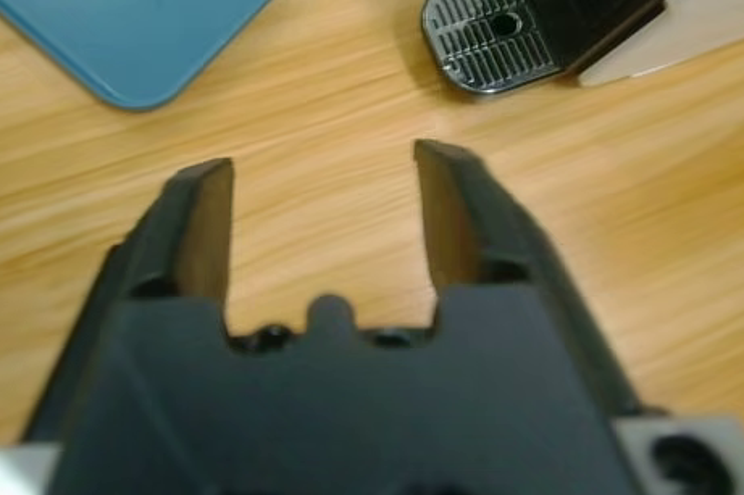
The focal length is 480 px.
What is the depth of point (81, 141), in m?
0.304
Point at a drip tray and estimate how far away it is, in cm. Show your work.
Position in the image: (480, 26)
Opposite edges: (436, 60), (531, 12)
Size in the image = √((531 − 436)² + (60 − 12)²) = 106 px
Real size ≈ 7.2 cm
Distance = focal length × real size / size in the image = 480 × 7.2 / 106 = 32.6 cm
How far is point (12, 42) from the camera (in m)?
0.313
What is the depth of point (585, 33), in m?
0.279
